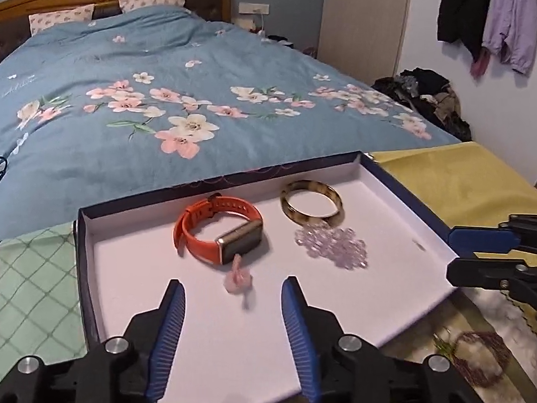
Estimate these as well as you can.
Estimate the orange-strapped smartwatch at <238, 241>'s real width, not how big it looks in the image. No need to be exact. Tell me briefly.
About 0.07 metres across.
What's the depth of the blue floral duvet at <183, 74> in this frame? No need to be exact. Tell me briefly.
Roughly 0.88 metres from the viewpoint.
